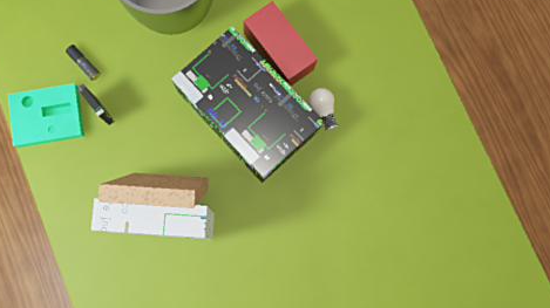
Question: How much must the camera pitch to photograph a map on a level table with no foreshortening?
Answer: About 10°.

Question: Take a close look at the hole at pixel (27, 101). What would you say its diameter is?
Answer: About 15 mm.

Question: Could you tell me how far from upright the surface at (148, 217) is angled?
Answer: About 90°.

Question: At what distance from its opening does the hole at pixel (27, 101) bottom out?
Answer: About 11 mm.

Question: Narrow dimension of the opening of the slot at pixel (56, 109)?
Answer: About 13 mm.

